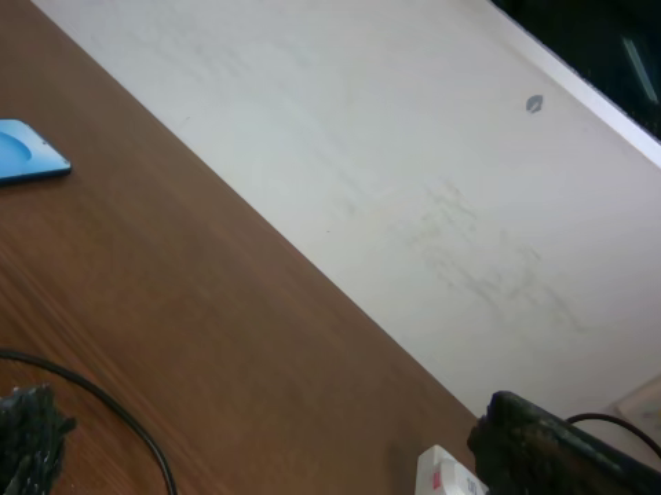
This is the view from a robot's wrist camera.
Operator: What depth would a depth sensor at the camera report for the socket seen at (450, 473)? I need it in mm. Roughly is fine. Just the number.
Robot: 362
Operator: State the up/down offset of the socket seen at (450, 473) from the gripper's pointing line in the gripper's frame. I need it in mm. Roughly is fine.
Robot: 249 down
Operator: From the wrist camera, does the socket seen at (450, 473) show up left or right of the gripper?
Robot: right
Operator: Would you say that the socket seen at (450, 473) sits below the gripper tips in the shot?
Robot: yes
